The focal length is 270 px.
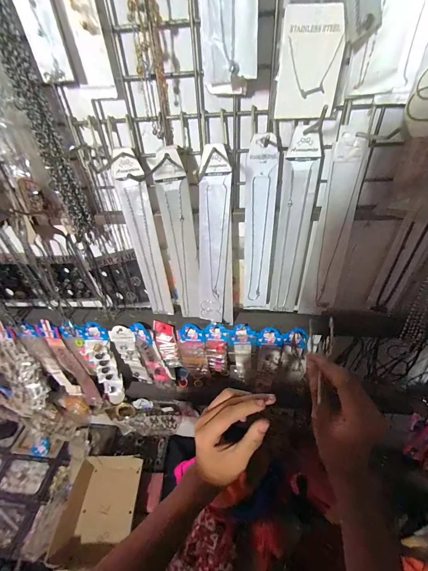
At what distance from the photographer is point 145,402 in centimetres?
69.4

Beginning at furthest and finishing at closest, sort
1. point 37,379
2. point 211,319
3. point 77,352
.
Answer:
1. point 37,379
2. point 77,352
3. point 211,319

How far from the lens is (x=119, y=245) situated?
1.452 feet

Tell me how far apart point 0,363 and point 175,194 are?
61.6 centimetres

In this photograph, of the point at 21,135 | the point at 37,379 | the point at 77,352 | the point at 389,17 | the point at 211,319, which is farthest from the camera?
the point at 37,379

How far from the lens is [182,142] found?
33.4cm

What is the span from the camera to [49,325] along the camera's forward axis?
53.8cm

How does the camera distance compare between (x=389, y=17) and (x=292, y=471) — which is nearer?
(x=389, y=17)

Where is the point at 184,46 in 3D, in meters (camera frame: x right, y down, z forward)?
(-0.030, -0.249, 0.284)

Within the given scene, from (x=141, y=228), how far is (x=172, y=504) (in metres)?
0.372

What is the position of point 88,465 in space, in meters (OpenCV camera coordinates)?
(-0.377, 0.542, 0.818)

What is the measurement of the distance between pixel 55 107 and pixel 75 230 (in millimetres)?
150

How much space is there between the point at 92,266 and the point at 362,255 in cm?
43.3

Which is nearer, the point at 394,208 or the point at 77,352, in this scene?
the point at 394,208

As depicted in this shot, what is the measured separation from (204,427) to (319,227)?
294 millimetres

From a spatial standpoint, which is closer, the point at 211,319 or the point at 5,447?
the point at 211,319

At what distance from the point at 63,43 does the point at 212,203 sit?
218mm

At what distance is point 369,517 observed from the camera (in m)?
0.642

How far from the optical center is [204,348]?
52.2cm

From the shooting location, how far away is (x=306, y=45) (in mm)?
255

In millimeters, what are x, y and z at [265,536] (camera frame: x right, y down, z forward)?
(120, 588, 637)

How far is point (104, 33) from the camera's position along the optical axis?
0.270 meters

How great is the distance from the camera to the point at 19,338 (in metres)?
0.570
